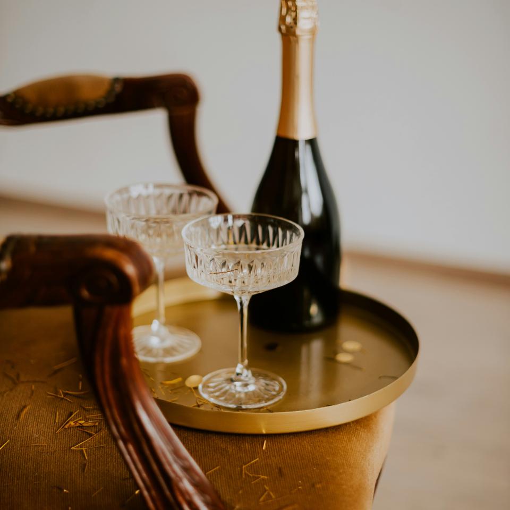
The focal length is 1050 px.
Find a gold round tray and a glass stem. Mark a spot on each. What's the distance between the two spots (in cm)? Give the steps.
Gold round tray: pixel (284, 358), depth ≈ 92.1 cm
Glass stem: pixel (243, 337), depth ≈ 85.1 cm
Offset in the image plane ≈ 4.3 cm
Depth offset = 92.1 - 85.1 = 7.0 cm
Total distance = sqrt(offset in the image plane^2 + depth offset^2) = sqrt(4.3^2 + 7.0^2) = 8.2 cm
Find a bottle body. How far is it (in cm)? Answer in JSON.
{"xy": [321, 239], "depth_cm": 96.7}
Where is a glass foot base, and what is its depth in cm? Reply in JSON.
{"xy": [243, 388], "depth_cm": 85.5}
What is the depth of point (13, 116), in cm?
108.2
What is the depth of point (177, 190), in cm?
98.9
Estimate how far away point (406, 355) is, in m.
0.940
